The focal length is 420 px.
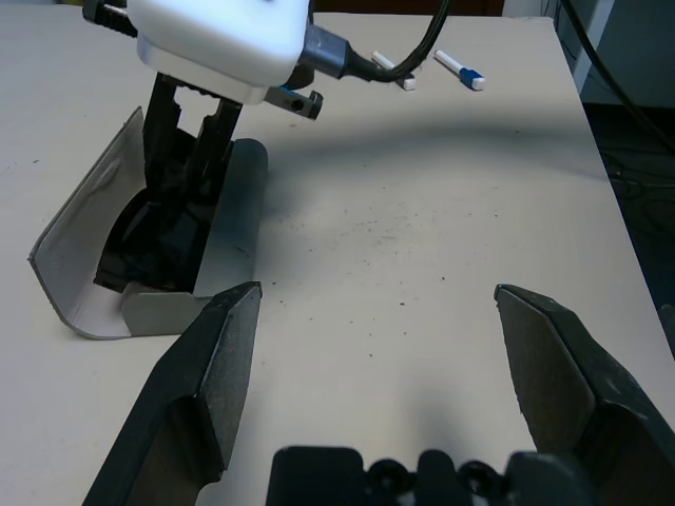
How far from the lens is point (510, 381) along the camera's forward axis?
0.562ft

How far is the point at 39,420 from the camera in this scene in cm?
16.7

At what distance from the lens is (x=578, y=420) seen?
77mm

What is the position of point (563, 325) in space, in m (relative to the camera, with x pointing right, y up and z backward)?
(0.049, -0.015, -0.091)

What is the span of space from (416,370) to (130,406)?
12.1cm

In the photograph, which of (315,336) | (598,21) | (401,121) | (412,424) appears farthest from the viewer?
(598,21)

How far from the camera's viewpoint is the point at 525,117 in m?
0.355

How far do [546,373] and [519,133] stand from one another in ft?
0.952

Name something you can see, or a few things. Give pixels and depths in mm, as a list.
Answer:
- case [227, 200]: 232 mm

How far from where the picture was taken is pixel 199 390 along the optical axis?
76mm

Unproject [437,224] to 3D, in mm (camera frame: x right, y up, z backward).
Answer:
(58, 20, -251)

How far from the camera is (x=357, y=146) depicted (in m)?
0.329

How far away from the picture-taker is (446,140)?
330 mm

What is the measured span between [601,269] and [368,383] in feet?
0.460

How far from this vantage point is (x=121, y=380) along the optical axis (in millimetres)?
180

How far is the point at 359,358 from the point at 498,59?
42.6 centimetres

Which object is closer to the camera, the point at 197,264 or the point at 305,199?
the point at 197,264

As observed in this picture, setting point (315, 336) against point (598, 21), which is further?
point (598, 21)
